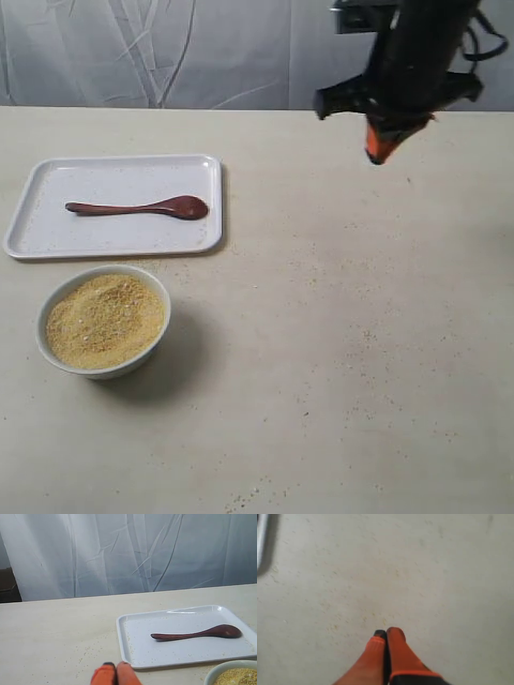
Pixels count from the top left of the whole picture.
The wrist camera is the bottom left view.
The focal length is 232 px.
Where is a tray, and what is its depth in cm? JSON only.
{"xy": [134, 651], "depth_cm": 46.7}
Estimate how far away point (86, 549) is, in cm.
78.5
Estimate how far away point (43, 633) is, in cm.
56.6
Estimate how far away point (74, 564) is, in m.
0.81
